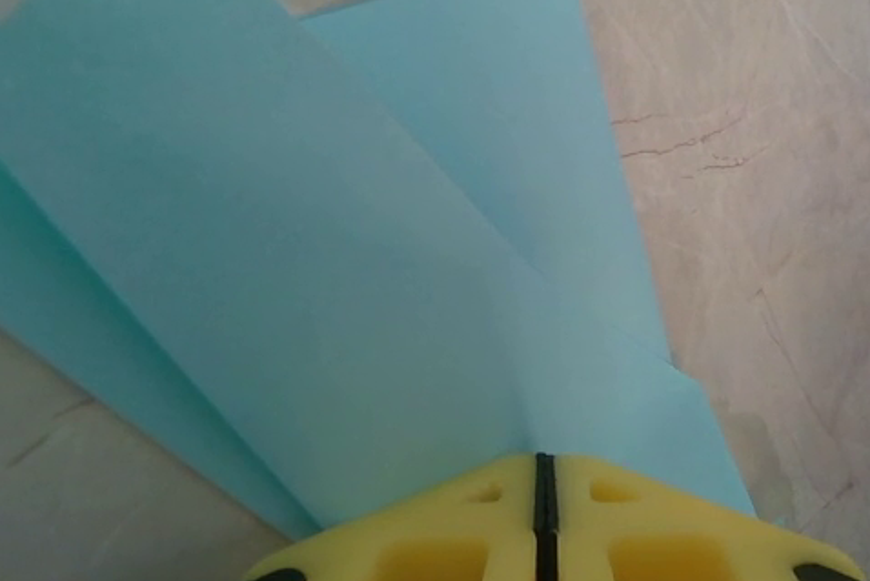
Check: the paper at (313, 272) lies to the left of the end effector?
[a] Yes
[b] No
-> a
